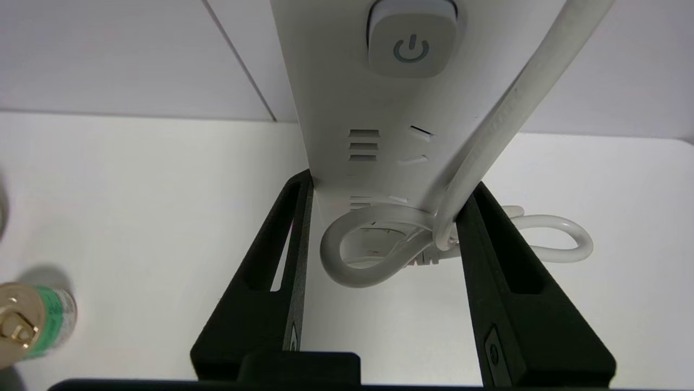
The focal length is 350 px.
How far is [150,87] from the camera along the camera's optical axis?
1.039ft

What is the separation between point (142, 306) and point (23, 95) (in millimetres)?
253

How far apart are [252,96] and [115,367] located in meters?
0.269

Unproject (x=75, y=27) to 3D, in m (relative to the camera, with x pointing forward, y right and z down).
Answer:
(0.244, -0.191, -0.120)

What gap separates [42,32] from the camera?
0.835ft

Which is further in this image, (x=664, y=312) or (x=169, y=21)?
(x=664, y=312)

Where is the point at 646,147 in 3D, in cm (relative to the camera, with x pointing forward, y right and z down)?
(34.7, 29.3, -5.2)

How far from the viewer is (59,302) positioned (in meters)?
0.310

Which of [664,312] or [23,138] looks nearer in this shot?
[664,312]

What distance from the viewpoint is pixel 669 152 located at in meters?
0.344

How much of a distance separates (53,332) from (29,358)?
0.087 ft

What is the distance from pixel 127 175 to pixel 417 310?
32.8 cm

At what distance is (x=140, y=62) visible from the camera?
279mm

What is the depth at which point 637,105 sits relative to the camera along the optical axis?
0.931ft

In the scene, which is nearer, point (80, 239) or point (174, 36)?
point (174, 36)

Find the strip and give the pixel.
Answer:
(369, 108)

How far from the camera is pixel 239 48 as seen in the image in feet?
0.820

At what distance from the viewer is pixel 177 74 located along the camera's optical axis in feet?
0.954
